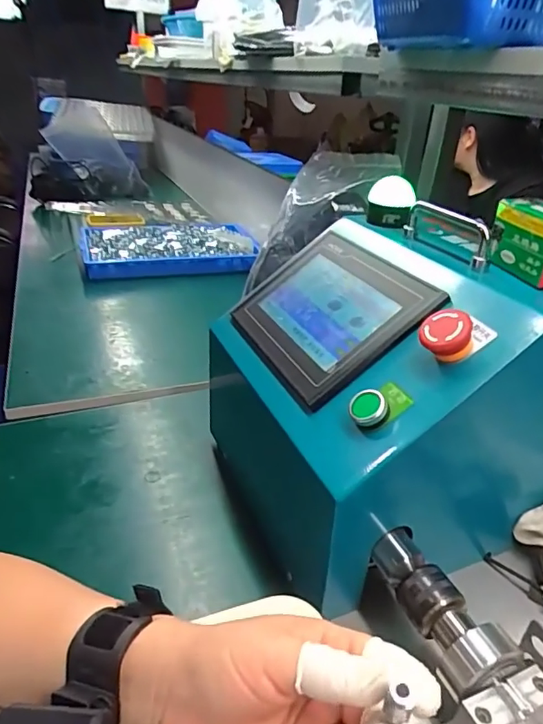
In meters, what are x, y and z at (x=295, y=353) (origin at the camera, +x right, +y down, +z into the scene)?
(0.023, -0.008, 0.478)

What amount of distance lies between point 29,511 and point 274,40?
0.900m

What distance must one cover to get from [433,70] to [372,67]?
0.206m

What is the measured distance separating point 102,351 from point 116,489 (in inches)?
13.33

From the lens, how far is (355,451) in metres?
0.391

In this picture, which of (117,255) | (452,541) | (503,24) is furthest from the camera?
(117,255)

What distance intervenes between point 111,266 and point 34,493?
67.9cm

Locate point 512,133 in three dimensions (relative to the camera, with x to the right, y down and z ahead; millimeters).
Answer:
(689, -652, 1468)

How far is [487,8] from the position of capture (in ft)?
1.341

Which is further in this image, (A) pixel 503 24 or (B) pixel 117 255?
(B) pixel 117 255

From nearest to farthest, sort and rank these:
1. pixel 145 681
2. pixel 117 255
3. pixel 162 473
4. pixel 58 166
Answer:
pixel 145 681 < pixel 162 473 < pixel 117 255 < pixel 58 166

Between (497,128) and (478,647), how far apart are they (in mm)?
1486

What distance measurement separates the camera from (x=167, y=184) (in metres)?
2.217

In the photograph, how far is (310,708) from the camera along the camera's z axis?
0.239 meters

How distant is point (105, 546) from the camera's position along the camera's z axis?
0.520m

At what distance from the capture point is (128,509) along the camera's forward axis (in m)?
0.568

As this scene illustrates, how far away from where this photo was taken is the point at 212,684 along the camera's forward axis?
0.766 feet

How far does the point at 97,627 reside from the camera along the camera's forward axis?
0.905 feet

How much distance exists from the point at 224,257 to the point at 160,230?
0.202 m

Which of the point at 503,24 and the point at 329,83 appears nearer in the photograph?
the point at 503,24

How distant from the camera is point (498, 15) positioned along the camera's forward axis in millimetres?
412

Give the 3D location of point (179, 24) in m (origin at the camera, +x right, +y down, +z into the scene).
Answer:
(-0.282, -1.033, 1.573)

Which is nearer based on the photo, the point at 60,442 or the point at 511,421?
the point at 511,421
